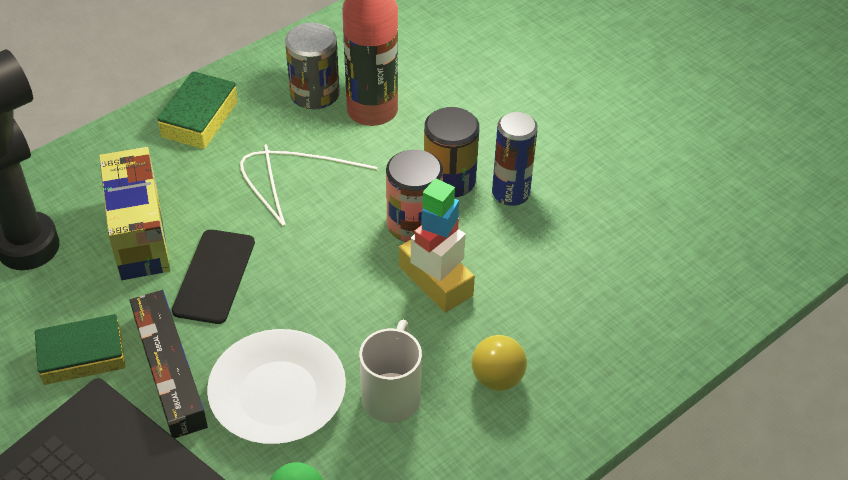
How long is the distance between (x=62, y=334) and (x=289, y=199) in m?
0.364

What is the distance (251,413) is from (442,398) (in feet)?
0.752

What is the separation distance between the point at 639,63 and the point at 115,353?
35.96 inches

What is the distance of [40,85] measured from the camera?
3011 millimetres

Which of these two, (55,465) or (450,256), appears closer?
(55,465)

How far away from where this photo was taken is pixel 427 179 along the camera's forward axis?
1555mm

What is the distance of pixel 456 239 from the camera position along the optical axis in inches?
59.55

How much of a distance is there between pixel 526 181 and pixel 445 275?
0.199 meters

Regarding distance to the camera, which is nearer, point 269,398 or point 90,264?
point 269,398

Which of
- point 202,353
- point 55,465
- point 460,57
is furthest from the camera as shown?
point 460,57

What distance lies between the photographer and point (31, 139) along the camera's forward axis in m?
2.885

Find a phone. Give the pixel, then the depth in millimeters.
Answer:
[213, 276], 1576 millimeters

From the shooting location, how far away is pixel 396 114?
5.885 feet

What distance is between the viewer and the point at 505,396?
147.0 centimetres

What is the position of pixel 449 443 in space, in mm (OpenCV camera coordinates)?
(30, 239, 1426)

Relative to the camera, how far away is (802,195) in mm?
1697

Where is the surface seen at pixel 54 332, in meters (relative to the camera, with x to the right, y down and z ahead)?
(-0.452, 0.113, 1.485)

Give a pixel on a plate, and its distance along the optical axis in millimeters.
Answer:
(276,386), 1470 millimeters

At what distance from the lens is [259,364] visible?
149.0 cm
